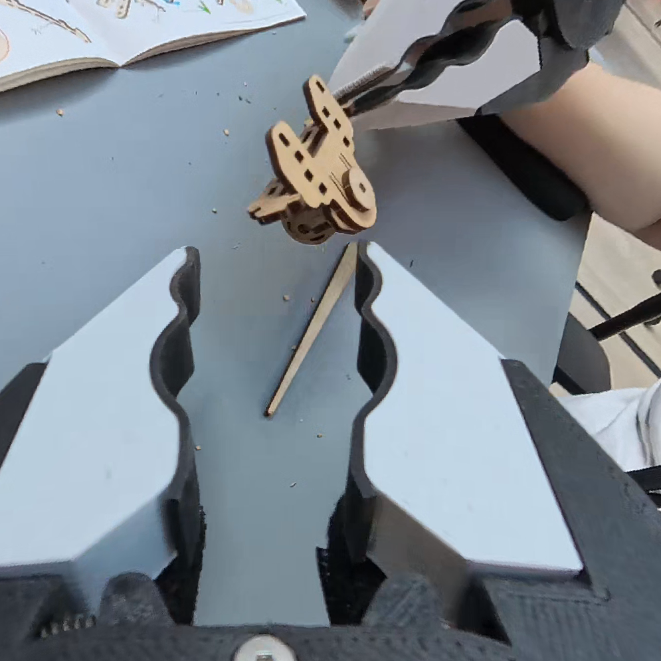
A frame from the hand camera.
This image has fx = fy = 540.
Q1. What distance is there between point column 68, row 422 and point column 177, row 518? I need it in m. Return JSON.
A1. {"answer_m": 0.023}

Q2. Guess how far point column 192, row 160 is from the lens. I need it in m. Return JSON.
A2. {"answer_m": 0.221}

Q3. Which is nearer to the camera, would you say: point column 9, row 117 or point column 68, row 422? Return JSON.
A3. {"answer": "point column 68, row 422"}

